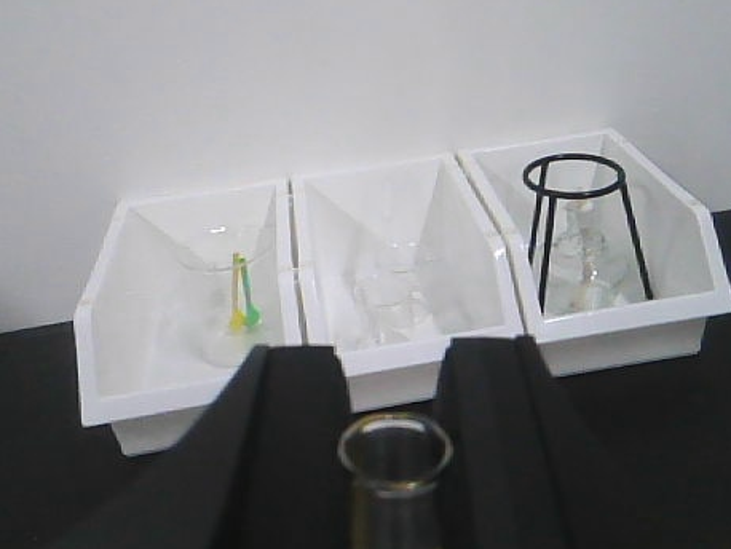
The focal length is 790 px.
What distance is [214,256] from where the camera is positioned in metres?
0.735

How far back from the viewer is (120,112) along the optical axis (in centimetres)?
68.7

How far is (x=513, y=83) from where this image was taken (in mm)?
719

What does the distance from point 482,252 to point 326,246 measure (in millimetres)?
193

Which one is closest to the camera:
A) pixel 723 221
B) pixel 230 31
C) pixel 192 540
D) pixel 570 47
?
pixel 192 540

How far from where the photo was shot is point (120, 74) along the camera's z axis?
0.670 metres

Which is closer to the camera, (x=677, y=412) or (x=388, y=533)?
(x=388, y=533)

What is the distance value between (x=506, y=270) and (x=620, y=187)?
4.79 inches

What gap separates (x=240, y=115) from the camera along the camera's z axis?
2.302 feet

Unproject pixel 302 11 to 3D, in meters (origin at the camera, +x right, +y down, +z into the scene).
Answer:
(-0.054, -0.226, 0.662)

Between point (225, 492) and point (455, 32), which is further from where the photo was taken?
point (455, 32)

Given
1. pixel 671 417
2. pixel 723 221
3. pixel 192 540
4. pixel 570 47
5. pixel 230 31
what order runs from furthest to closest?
1. pixel 723 221
2. pixel 570 47
3. pixel 230 31
4. pixel 671 417
5. pixel 192 540

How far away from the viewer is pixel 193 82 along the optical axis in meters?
0.681

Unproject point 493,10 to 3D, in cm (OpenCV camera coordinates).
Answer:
(11.5, -23.5, 68.1)

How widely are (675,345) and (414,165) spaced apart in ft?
0.915

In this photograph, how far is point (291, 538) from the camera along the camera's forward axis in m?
0.081

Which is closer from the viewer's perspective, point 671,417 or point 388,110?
point 671,417

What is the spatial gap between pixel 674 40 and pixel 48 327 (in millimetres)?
652

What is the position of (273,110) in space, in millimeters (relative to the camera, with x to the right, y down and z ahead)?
(-83, -148, 703)

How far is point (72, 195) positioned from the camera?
0.720 m

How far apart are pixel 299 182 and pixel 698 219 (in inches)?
13.48

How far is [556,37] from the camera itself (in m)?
0.701
